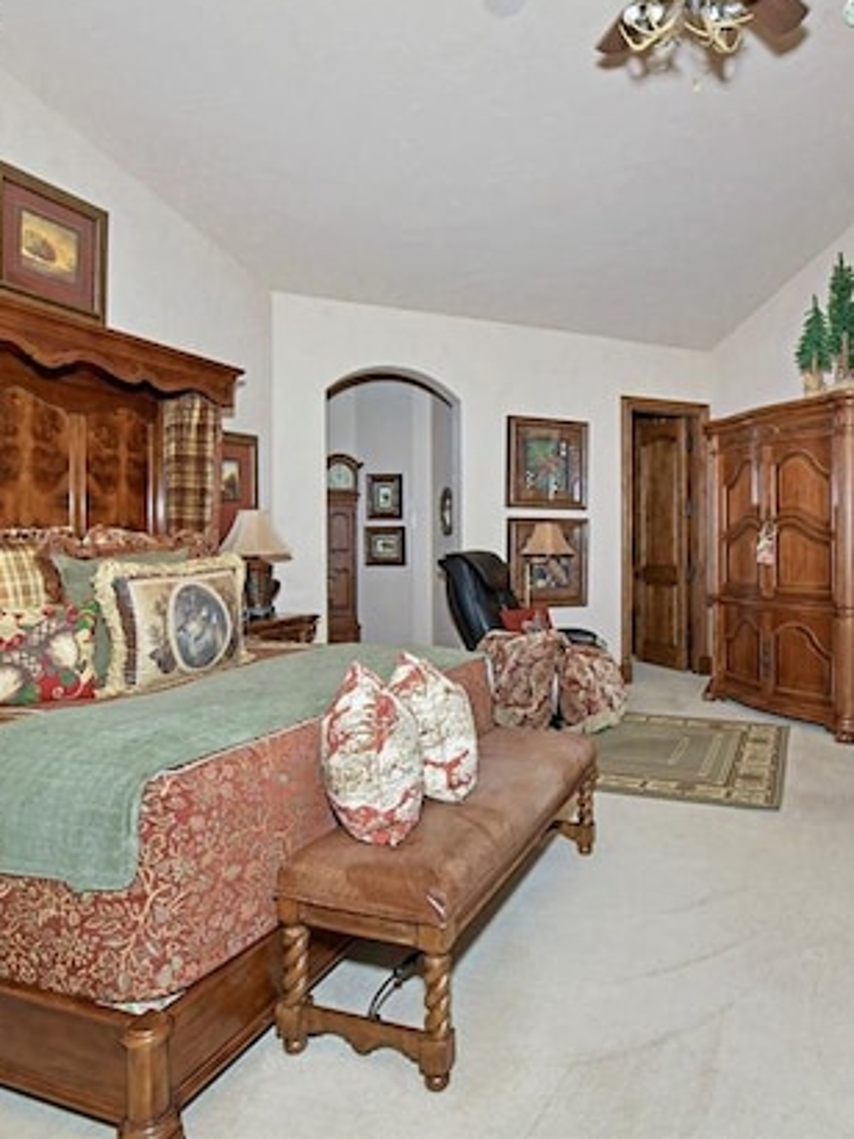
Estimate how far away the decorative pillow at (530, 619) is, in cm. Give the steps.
Edge pixels: (501, 624), (551, 614)
Actual size ≈ 30.8 cm
Apparent size = √((551 − 501)² + (624 − 614)²) = 51 px
Focal length ≈ 800 px
Depth = focal length × actual size ÷ apparent size = 800 × 30.8 ÷ 51 = 483.1 cm
